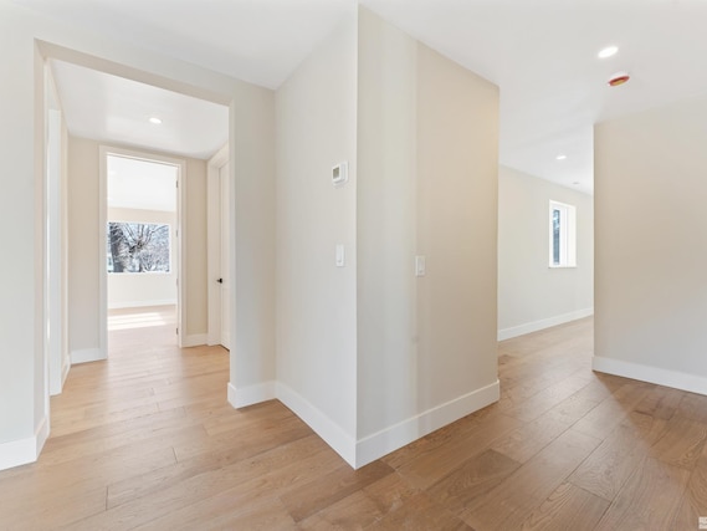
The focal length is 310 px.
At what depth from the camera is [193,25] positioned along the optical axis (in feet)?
6.03

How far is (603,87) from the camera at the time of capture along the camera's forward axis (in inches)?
100

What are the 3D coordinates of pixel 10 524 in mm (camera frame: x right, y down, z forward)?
(-1445, 1090, 1292)

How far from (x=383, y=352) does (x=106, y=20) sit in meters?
2.52

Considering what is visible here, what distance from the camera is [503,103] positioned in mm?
2797

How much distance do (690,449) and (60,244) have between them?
4.87 m

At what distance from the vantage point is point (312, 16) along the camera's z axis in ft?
5.78

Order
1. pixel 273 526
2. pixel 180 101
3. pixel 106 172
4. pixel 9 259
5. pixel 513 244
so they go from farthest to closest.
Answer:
pixel 513 244 → pixel 106 172 → pixel 180 101 → pixel 9 259 → pixel 273 526

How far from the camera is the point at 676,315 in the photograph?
2.80 meters

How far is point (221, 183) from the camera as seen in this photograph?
4.24 m

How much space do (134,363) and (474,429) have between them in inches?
136

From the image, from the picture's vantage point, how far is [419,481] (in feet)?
5.18

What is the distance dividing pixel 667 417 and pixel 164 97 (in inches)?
182

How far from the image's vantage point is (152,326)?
5.42 metres

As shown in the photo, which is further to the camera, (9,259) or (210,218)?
(210,218)

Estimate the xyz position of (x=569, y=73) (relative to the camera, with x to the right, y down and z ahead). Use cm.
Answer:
(164, -145, 235)

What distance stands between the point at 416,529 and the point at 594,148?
385 centimetres

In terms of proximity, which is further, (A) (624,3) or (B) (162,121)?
(B) (162,121)

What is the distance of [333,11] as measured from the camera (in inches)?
67.5

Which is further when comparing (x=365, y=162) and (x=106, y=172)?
(x=106, y=172)

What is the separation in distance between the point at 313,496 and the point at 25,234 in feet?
6.81

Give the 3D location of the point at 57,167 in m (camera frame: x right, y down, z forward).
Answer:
(-2.56, -0.85, 2.66)

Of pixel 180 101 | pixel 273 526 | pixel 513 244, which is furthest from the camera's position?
pixel 513 244
